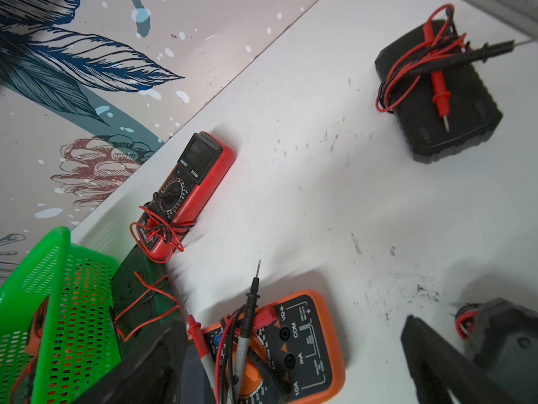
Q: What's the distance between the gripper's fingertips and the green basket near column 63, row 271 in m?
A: roughly 0.388 meters
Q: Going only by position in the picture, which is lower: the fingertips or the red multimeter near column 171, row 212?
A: the fingertips
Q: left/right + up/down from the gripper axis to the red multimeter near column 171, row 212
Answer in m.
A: left: 0.180 meters and down: 0.076 meters
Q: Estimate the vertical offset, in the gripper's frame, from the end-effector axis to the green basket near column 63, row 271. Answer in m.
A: down: 0.135 meters
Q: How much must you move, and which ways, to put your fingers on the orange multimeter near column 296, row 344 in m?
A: right: 0.002 meters, down: 0.095 meters and forward: 0.055 meters
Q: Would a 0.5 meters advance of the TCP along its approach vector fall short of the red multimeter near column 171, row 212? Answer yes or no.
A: no
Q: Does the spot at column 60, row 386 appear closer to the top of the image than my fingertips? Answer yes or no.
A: no
